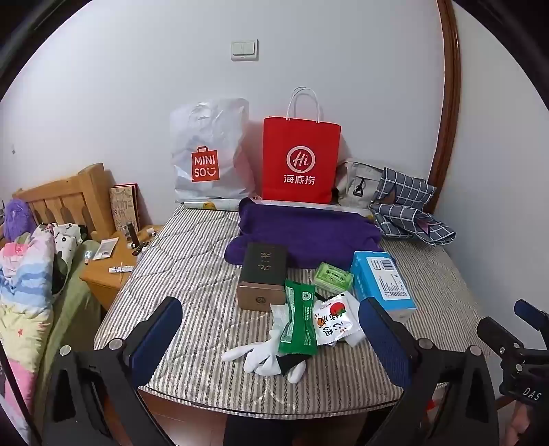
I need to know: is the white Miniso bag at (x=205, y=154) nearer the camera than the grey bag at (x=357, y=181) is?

yes

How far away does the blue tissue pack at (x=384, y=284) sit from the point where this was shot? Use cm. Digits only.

33.9

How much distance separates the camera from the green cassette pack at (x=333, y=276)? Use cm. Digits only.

40.4

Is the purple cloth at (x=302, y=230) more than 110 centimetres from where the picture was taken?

no

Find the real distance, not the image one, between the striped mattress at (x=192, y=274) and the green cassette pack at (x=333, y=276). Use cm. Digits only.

29.0

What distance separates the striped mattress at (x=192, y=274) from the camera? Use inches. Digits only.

16.6

